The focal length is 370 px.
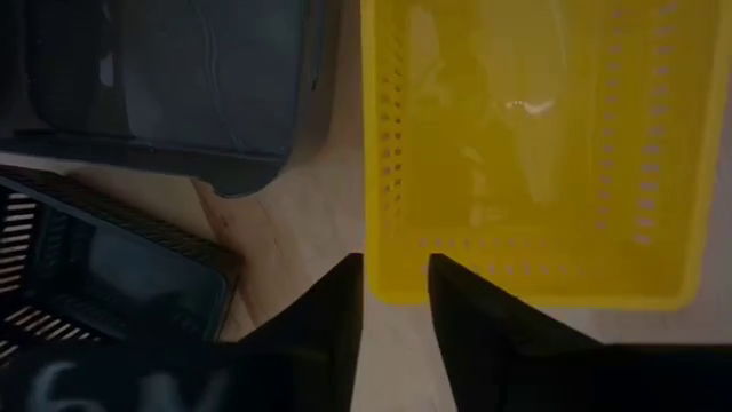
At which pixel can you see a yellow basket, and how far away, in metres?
[538, 149], 0.188 metres

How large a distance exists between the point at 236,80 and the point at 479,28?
0.426 feet

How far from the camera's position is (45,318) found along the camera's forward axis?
234mm

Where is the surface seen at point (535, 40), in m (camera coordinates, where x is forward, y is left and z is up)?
(0.180, -0.082, 0.083)

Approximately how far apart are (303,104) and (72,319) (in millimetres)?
205

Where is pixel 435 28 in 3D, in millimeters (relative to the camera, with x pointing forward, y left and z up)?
(184, -33, 91)

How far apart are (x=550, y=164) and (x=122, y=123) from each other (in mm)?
237

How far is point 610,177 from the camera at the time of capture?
0.583 ft

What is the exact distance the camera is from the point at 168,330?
0.230 meters

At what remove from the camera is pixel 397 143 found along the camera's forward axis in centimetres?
17.9

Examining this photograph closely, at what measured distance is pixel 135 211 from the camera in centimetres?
21.6

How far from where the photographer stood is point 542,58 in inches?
7.14

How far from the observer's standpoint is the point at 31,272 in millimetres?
233

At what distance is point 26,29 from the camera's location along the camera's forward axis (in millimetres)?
209

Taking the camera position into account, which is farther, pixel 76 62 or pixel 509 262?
pixel 76 62

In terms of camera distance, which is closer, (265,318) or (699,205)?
(699,205)

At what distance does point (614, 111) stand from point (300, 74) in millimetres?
155

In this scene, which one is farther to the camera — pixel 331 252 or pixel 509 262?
pixel 331 252
